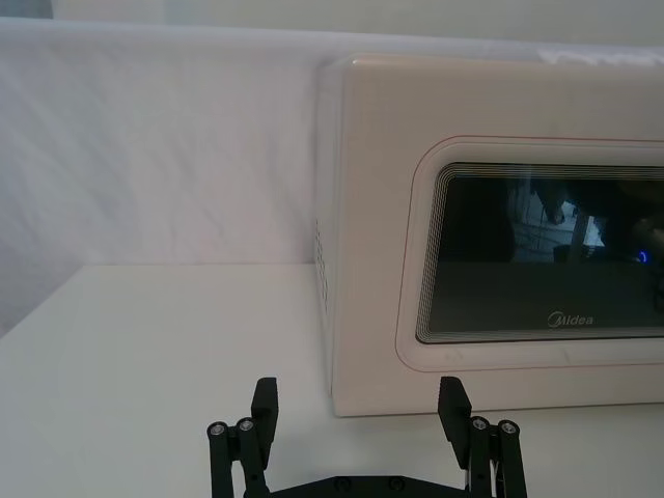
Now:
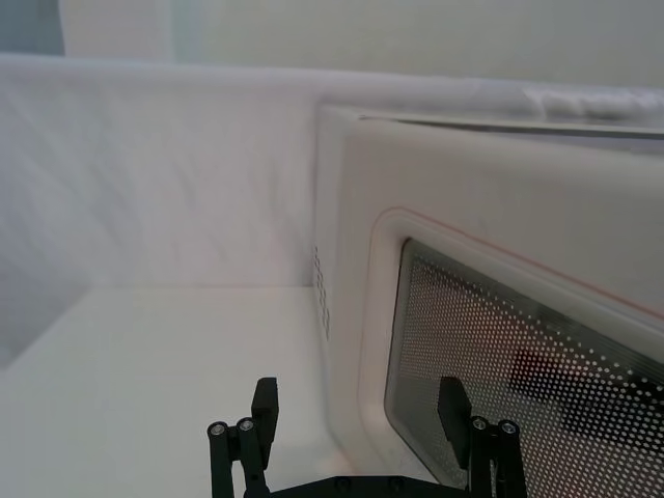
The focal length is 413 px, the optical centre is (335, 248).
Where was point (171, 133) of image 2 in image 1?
[162, 101]
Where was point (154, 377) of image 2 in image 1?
[144, 354]
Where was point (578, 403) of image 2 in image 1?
moved
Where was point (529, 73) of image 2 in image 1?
[543, 36]
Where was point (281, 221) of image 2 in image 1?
[280, 195]
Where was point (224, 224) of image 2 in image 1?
[220, 198]
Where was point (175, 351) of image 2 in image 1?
[168, 328]
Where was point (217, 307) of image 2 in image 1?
[214, 285]
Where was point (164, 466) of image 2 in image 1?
[152, 446]
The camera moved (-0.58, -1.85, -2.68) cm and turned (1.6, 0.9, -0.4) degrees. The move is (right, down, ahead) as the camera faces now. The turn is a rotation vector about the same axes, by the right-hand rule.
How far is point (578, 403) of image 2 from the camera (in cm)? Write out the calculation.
Match in image 1: it moved, so can't triangulate
Estimated depth ≈ 15.1 cm
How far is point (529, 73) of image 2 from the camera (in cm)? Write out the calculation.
Match in image 1: (543, 36)
Lens distortion: small
Without the rotation = (543, 36) rotated by (-1.6, -0.9, 0.4) degrees = (534, 53)
Parallax in y = 53 − 73 = -20 px
Pixels from centre = 53 − 248 = -195 px
Depth = (focal length × move down − pixels from centre × move ahead) / parallax = (413 × (-1.85) − (-195) × (-2.68)) / (-20) = (-764.05 − 522.6) / (-20) = -1286.65 / (-20) = 64.3 cm
